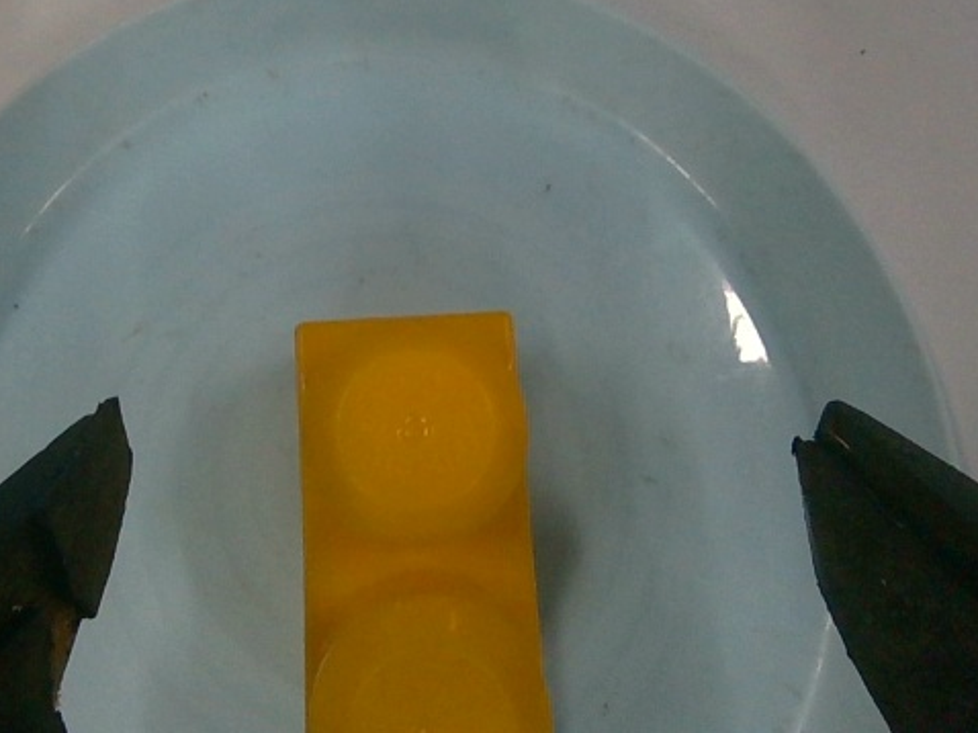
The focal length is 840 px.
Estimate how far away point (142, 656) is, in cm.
13.7
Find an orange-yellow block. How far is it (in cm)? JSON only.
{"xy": [420, 570], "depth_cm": 9.6}
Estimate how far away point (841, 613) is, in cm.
9.1
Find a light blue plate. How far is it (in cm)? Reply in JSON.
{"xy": [338, 140], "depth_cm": 15.9}
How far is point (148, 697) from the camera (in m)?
0.14
